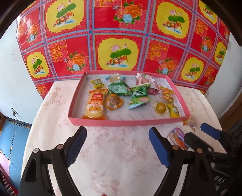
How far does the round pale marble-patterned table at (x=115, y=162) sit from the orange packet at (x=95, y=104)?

12.5cm

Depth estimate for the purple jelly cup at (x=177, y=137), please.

15.7cm

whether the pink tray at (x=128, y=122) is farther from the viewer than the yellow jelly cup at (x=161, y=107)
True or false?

False

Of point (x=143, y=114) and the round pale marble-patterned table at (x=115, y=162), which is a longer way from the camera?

Point (x=143, y=114)

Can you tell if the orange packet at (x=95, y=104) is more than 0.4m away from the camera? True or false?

False

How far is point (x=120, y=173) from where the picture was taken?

12.8cm

